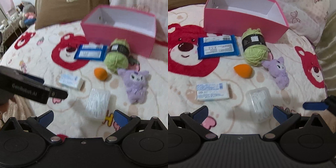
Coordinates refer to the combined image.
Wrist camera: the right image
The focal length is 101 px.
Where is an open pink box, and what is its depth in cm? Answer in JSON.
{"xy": [238, 22], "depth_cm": 27.5}
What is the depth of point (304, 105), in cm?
17.9
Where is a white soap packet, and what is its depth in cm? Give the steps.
Pixel: (212, 91)
Edge pixels: (196, 92), (228, 91)
Span in the image = √((228 − 196)² + (92 − 91)²) = 32 px
Actual span ≈ 8.0 cm
Distance from the camera = focal length × actual span ÷ span in the image = 101 × 8.0 ÷ 32 = 25.2 cm
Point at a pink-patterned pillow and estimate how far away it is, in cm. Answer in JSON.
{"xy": [306, 17], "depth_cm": 37.1}
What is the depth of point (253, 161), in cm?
3.8
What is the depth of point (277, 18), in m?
0.343
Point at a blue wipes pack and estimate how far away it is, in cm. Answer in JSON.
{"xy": [217, 47], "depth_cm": 29.0}
